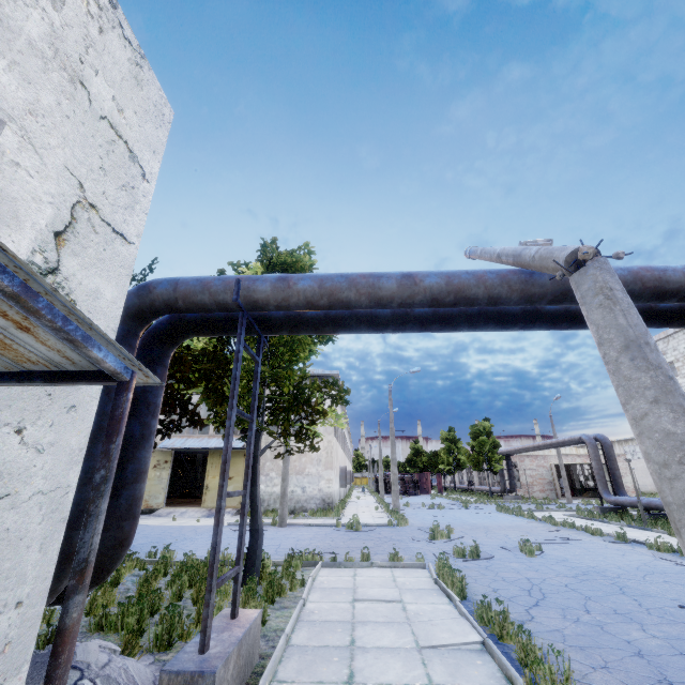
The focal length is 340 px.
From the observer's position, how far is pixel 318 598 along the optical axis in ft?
23.9

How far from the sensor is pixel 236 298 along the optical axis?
16.3 ft

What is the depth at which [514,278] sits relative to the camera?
4.98 metres

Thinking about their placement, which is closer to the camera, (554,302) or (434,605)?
(554,302)

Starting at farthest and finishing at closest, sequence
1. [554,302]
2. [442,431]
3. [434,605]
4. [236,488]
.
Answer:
[442,431]
[236,488]
[434,605]
[554,302]

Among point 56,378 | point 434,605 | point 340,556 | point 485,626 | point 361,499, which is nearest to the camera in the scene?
point 56,378

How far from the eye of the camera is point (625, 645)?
5242 mm

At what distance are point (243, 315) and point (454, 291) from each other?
3170 mm

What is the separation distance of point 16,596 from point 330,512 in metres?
21.5

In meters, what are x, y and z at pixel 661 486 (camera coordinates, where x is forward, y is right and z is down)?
(2.60, 2.42, 1.09)

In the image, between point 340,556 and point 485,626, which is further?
point 340,556

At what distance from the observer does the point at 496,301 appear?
16.6ft

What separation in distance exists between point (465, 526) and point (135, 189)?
66.7 feet

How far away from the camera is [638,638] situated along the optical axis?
216 inches

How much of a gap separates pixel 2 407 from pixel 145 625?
4847mm

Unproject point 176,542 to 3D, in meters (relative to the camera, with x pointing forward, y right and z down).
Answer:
(13.71, -6.66, 7.99)

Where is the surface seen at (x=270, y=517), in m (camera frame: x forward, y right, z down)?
(21.27, -4.49, 10.87)

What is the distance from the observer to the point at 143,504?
23328 millimetres

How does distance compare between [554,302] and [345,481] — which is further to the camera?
[345,481]

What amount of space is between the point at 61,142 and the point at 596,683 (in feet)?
28.7

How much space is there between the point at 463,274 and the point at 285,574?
27.9ft

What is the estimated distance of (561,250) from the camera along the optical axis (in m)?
4.01

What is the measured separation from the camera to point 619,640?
5.41 m
